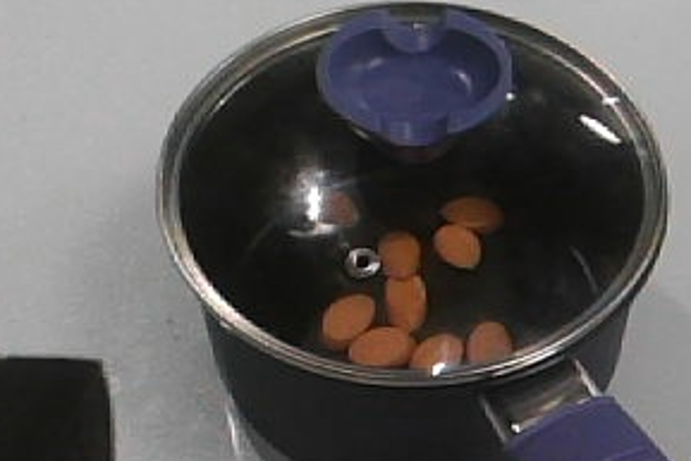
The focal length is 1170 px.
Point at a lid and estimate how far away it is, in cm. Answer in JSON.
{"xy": [414, 192], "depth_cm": 48.2}
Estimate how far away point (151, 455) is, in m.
0.422
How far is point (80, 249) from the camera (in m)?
0.483
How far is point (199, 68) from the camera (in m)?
0.557
